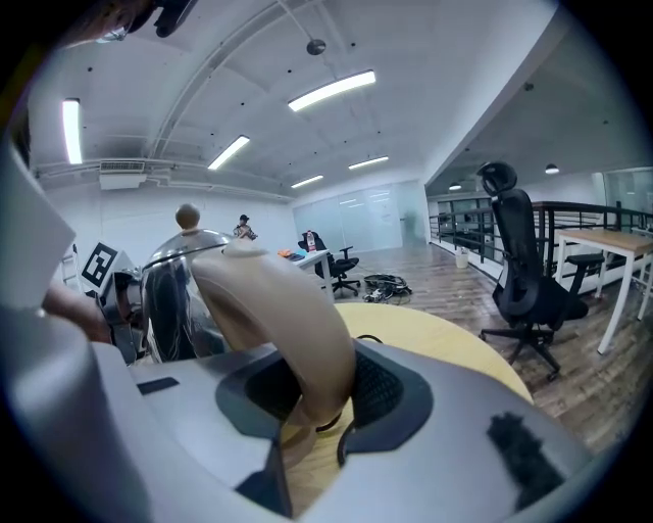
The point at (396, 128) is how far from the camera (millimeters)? 3275 mm
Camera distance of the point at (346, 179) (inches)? 208.3 in
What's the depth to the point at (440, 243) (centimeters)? 396.7 cm
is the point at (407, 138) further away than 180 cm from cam Yes
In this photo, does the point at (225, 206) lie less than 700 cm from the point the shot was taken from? Yes
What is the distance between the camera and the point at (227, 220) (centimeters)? 395.9 cm
